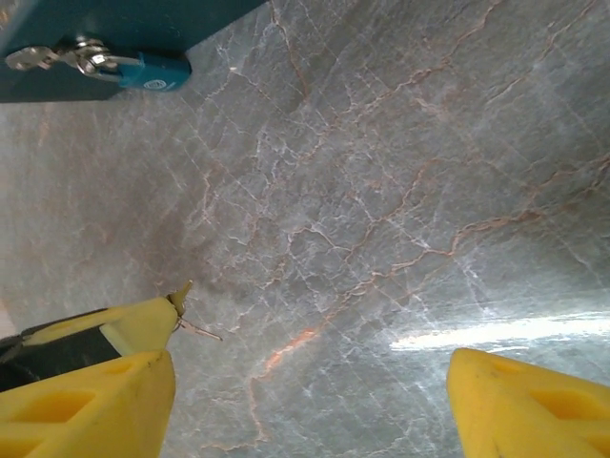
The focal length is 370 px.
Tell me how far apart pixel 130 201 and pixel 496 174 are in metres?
0.22

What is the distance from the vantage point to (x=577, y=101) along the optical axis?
100 mm

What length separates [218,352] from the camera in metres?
0.24

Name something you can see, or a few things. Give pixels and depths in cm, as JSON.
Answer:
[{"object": "padlock", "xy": [152, 72], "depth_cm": 16.7}]

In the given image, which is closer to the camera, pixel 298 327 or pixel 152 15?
pixel 152 15

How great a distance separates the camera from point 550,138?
0.11 m

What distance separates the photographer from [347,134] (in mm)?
143

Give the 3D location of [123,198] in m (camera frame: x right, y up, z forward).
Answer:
(-0.127, 0.018, 0.254)

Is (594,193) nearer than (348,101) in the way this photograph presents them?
Yes

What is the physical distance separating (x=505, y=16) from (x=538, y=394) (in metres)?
0.10

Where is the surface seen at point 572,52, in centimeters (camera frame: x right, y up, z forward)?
(7.0, 4.6, 9.8)

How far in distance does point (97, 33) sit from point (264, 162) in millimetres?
80

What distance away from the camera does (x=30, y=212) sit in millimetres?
368

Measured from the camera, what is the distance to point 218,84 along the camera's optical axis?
0.570 feet

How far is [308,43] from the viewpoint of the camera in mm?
141

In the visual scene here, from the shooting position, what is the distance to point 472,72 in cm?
11.3

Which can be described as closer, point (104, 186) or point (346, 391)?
point (346, 391)

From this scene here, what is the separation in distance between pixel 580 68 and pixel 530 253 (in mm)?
54
